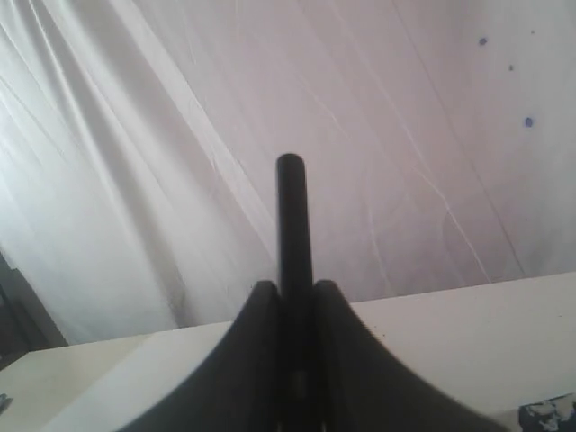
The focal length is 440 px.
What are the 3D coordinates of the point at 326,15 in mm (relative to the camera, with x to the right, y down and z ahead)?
(52, -241, 594)

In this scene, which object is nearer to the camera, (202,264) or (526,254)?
(526,254)

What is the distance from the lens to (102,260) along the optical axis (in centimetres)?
133.0

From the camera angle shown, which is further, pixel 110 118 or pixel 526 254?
pixel 110 118

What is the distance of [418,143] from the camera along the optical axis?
597mm

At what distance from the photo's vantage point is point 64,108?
1074mm

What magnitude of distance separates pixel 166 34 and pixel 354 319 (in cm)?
77.1

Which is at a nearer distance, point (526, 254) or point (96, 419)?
point (526, 254)

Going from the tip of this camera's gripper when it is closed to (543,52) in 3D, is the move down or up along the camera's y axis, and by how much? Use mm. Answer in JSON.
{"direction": "up", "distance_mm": 187}

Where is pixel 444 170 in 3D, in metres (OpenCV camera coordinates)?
(0.209, -0.035, 0.593)

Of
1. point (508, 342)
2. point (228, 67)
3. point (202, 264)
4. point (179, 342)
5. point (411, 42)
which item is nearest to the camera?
point (508, 342)

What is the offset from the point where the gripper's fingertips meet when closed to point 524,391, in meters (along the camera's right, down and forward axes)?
(0.183, 0.118, 0.229)

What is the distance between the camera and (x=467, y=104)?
1.782ft

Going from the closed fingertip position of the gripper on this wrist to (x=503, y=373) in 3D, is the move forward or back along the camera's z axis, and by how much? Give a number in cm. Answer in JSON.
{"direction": "forward", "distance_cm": 25.7}

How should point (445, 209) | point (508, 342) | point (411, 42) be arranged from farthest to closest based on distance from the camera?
1. point (445, 209)
2. point (411, 42)
3. point (508, 342)

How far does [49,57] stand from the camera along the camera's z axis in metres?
1.01

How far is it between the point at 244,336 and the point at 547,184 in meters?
0.54

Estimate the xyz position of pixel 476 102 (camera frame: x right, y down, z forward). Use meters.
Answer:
(0.227, -0.113, 0.536)

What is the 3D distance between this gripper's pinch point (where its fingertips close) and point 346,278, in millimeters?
672

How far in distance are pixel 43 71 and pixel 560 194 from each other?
42.49 inches

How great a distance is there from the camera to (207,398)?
69 millimetres

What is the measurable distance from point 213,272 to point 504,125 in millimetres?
680

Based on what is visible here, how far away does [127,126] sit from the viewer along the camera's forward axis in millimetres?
950

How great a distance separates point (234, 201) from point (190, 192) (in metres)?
0.12

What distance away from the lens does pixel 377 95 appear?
23.68 inches

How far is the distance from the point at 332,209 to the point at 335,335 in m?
0.64

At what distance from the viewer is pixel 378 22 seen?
56.0cm
